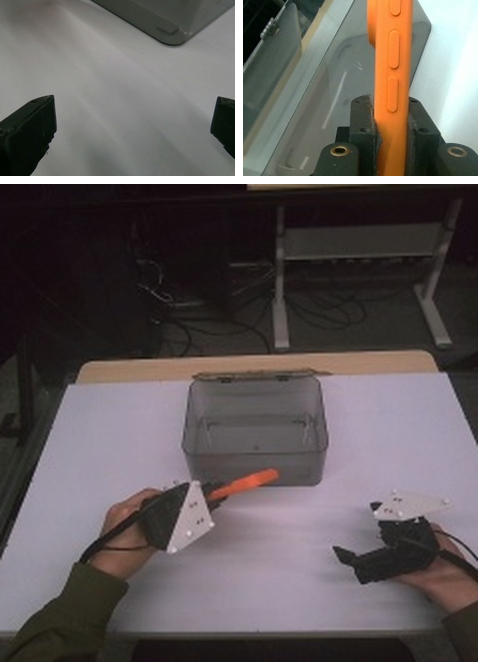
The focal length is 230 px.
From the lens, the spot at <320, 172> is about 62 mm away.
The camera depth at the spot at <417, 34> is 264 mm.
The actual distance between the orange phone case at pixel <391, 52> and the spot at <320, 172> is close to 46 mm.
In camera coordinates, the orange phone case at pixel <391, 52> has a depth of 81 mm.
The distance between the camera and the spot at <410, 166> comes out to 79 mm.
